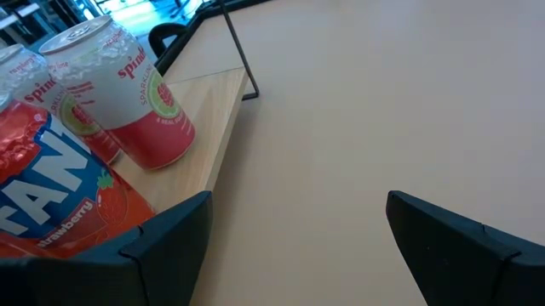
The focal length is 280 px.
Q1. Given 84 cm, is the point at (290, 35) nearer the camera than that?
A1. yes

Q2. I want to know how far the point at (352, 279) is from the camera.
A2. 19.2 cm

Q3. How much distance separates the camera from the point at (211, 150)?
A3. 26.5 cm

Q4. Depth estimate for the point at (204, 89), please.
A4. 35.5 cm

